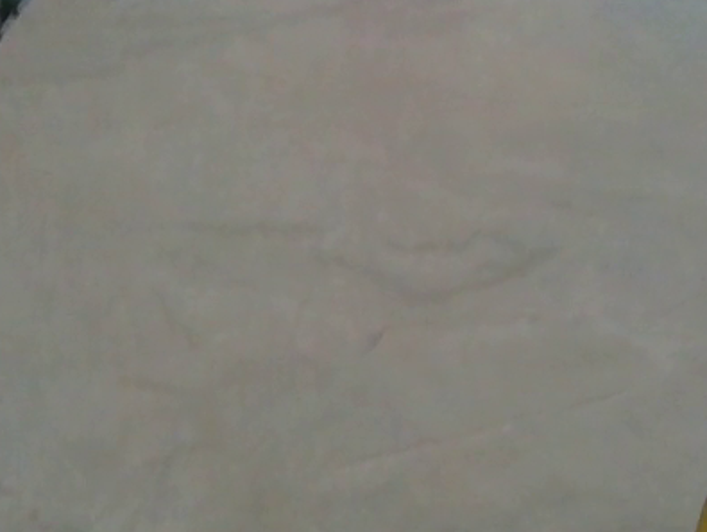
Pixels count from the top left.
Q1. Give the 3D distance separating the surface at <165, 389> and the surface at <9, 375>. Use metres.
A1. 0.065

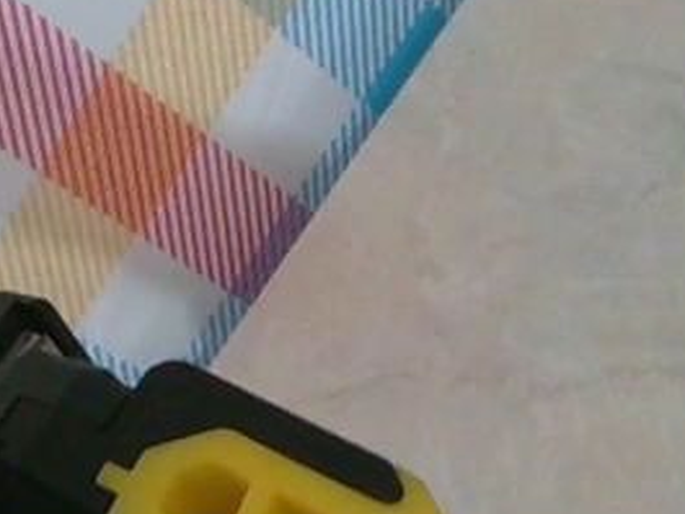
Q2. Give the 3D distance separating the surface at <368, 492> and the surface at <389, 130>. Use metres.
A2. 0.587

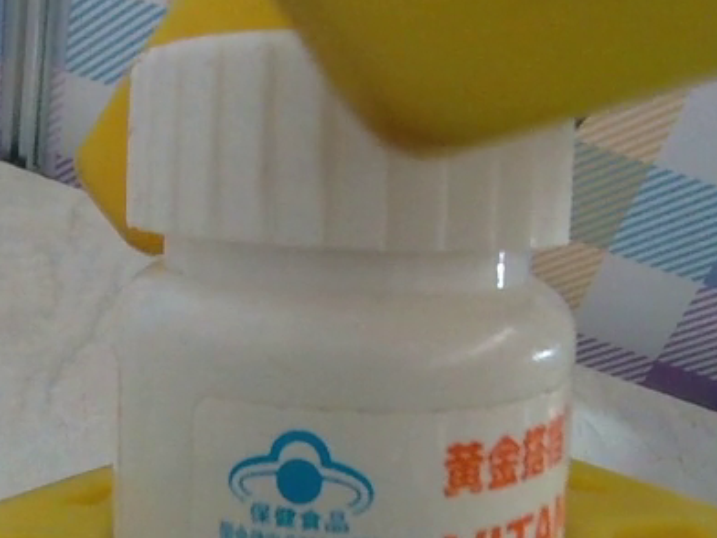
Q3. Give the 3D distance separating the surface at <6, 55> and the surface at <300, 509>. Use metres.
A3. 0.680

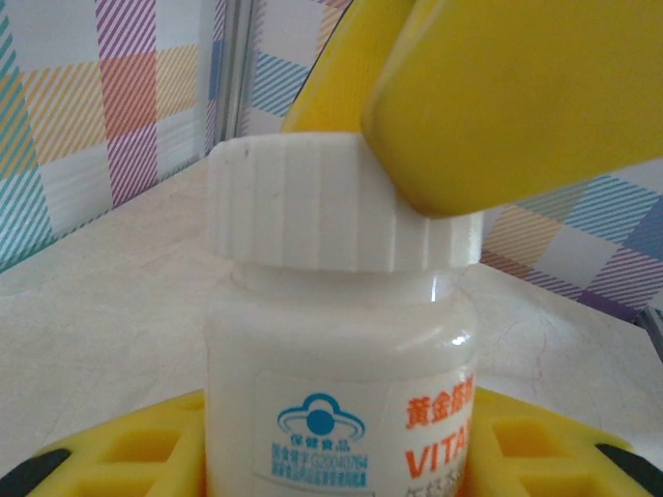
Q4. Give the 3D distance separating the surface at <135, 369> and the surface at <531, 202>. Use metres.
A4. 0.569

